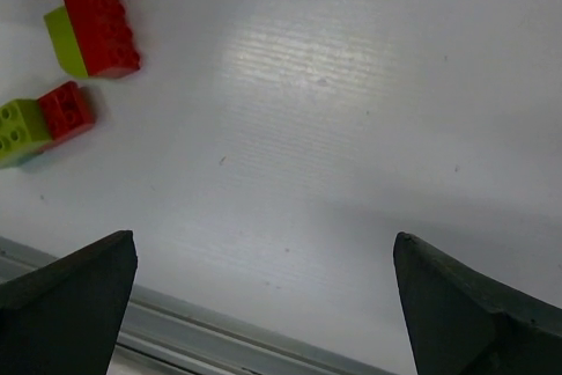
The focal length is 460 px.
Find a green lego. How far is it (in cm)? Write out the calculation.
Position in the image: (60, 31)
Edges: (54, 10), (76, 76)
Span in pixels = sqrt((76 - 54)^2 + (76 - 10)^2) = 70 px
Real span: about 4.4 cm
Distance = focal length * real span / span in pixels = 460 * 4.4 / 70 = 28.9 cm
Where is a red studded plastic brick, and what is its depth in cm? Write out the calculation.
Position in the image: (97, 12)
Edges: (74, 30), (125, 14)
Span in pixels = sqrt((125 - 74)^2 + (30 - 14)^2) = 53 px
Real span: about 3.5 cm
Distance = focal length * real span / span in pixels = 460 * 3.5 / 53 = 30.4 cm
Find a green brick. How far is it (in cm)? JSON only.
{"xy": [12, 131], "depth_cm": 30.2}
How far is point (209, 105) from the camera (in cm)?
29.8
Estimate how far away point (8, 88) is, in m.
0.348
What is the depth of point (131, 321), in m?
0.356
